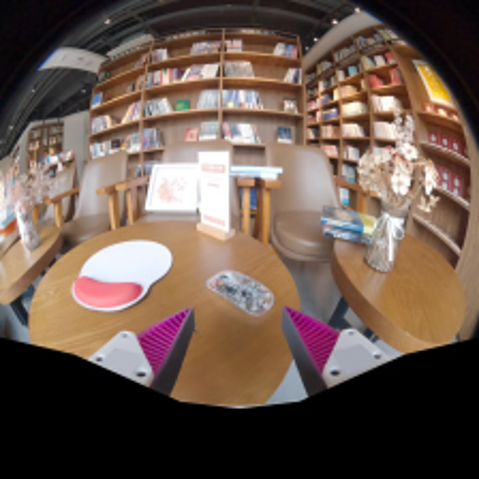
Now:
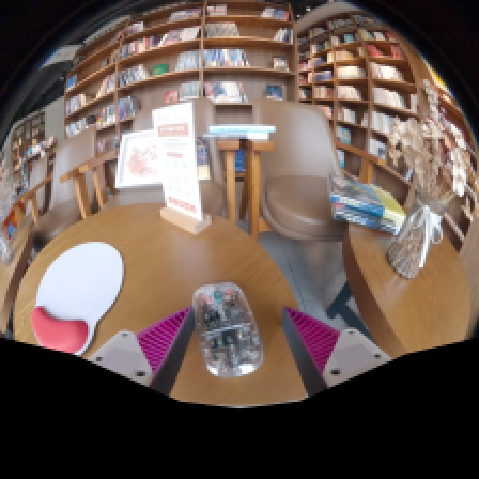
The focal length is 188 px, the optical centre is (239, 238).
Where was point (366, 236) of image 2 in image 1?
[349, 247]
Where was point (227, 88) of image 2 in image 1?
[243, 129]
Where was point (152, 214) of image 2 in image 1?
[189, 228]
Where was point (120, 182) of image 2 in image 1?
[150, 206]
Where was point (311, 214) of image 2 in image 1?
[310, 238]
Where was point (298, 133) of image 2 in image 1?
[302, 173]
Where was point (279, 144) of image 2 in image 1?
[286, 183]
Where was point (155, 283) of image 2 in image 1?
[197, 264]
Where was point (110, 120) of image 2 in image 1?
[134, 148]
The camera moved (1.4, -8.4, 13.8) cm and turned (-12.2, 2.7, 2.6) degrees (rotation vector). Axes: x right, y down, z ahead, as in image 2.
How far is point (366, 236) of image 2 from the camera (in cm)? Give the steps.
In image 1: (349, 247)
Lens distortion: too large to triangulate
Estimated depth ≈ 32.9 cm
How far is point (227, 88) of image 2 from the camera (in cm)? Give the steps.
In image 1: (243, 129)
Lens distortion: too large to triangulate
Estimated depth ≈ 128.4 cm
